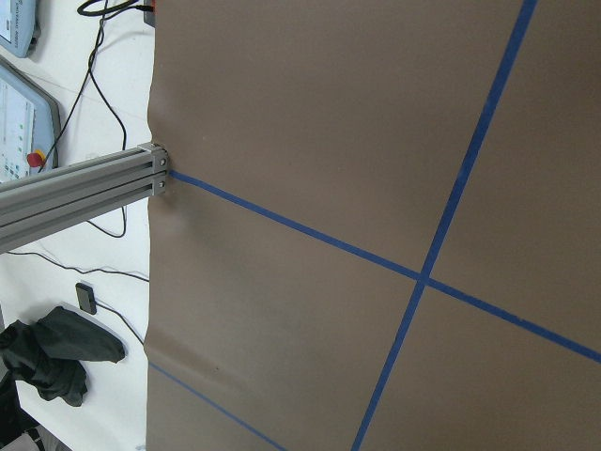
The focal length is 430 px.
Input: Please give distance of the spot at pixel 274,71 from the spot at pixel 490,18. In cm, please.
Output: 21.9 cm
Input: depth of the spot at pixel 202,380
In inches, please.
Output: 29.3 in
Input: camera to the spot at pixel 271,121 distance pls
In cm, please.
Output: 49.9 cm
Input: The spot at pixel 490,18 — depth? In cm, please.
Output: 36.4 cm
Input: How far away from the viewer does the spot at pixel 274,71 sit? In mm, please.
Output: 476 mm
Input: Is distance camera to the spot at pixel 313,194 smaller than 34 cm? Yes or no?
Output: No
